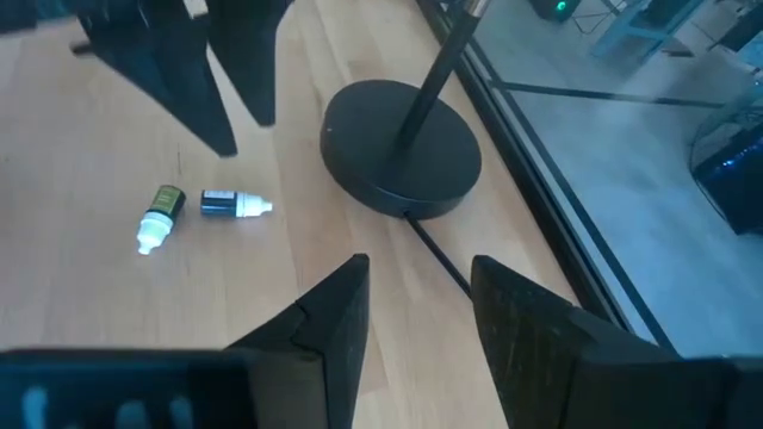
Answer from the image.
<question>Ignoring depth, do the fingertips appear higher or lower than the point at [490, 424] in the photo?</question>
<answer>In the photo, the fingertips appear higher than the point at [490, 424].</answer>
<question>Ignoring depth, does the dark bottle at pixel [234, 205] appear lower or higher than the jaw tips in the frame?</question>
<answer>The dark bottle at pixel [234, 205] is higher in the frame.</answer>
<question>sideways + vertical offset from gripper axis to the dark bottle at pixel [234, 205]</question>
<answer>The gripper should go 11.3 centimeters left and 3.3 centimeters down.</answer>
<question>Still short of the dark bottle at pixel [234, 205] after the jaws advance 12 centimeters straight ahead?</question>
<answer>yes</answer>
